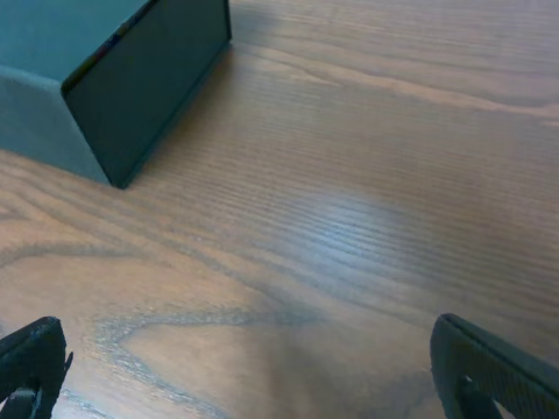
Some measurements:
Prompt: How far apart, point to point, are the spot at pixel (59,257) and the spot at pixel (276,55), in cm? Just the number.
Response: 23

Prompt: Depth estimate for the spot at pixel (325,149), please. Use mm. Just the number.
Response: 262

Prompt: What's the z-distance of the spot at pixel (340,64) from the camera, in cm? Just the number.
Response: 31

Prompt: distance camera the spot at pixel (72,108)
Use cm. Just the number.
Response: 18

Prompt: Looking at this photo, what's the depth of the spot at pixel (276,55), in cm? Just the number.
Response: 32

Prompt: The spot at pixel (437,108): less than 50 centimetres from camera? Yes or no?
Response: Yes

